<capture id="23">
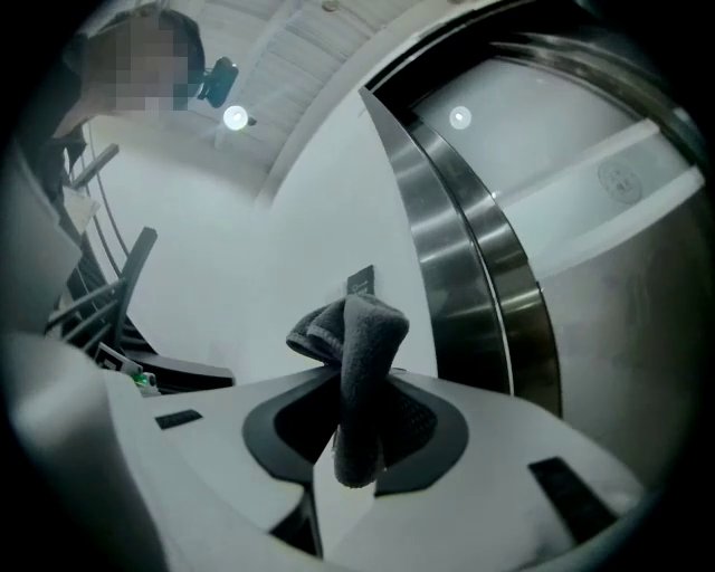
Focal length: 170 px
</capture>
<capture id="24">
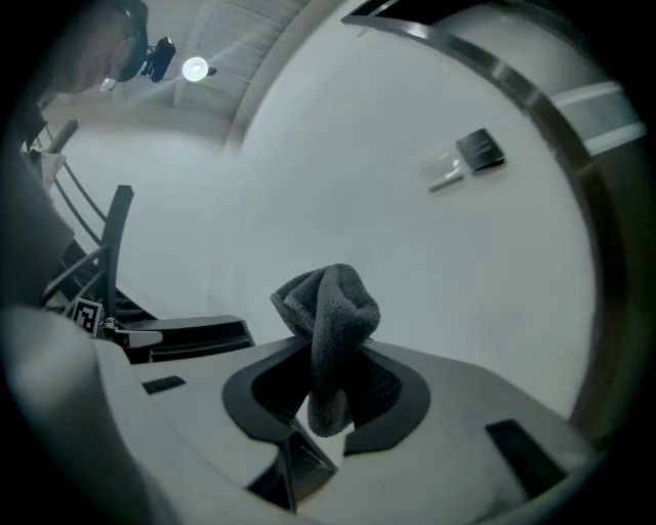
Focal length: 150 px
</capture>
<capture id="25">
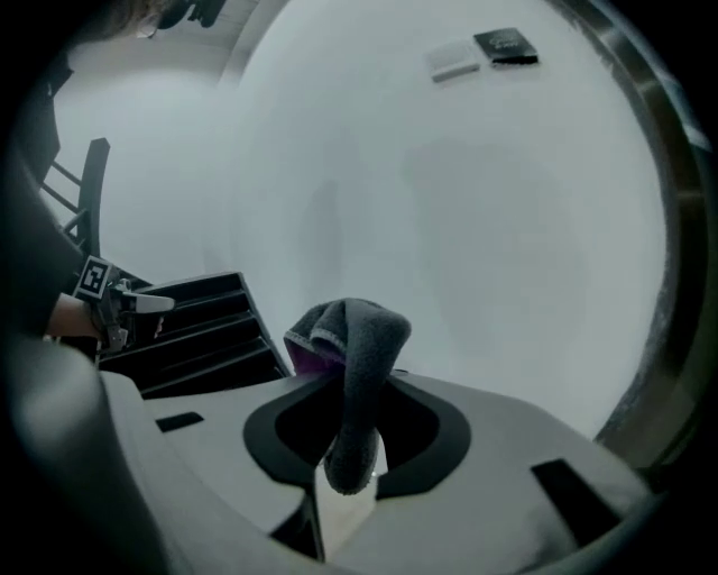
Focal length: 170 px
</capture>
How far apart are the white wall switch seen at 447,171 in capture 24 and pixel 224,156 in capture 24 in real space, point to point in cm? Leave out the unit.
385.4
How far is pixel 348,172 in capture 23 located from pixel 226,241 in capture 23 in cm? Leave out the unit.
304.4
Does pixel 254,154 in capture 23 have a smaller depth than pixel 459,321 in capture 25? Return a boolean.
False
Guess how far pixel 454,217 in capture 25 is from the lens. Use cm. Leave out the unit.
20.8
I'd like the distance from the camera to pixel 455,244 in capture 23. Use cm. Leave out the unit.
19.3
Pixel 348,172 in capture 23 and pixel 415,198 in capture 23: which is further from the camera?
pixel 348,172 in capture 23
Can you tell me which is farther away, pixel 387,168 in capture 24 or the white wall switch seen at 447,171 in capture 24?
pixel 387,168 in capture 24
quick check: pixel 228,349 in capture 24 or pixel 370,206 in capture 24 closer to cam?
pixel 370,206 in capture 24
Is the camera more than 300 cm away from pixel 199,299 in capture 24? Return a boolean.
False
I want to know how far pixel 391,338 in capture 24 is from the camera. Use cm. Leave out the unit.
33.6
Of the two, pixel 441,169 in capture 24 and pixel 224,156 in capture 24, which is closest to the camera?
pixel 441,169 in capture 24
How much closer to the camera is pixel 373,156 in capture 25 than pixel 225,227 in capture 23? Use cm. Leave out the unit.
228.8
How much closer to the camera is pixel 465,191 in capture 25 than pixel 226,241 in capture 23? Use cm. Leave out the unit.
233.2
